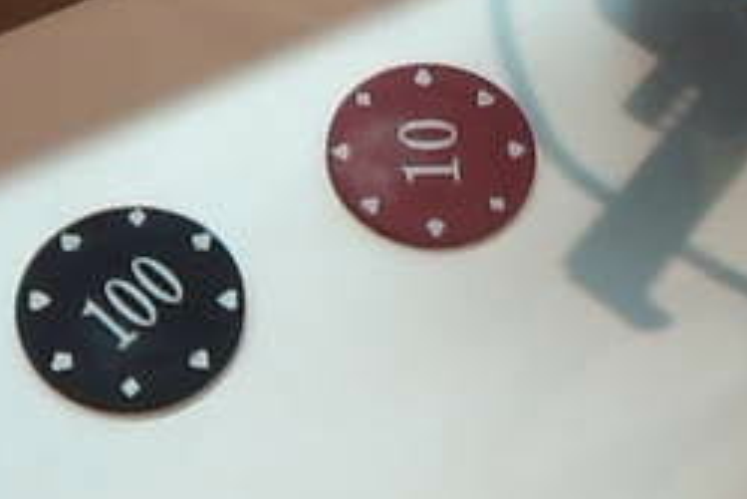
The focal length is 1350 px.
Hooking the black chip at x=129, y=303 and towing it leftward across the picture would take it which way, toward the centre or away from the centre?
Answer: away from the centre
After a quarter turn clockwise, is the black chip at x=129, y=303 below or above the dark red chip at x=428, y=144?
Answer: above
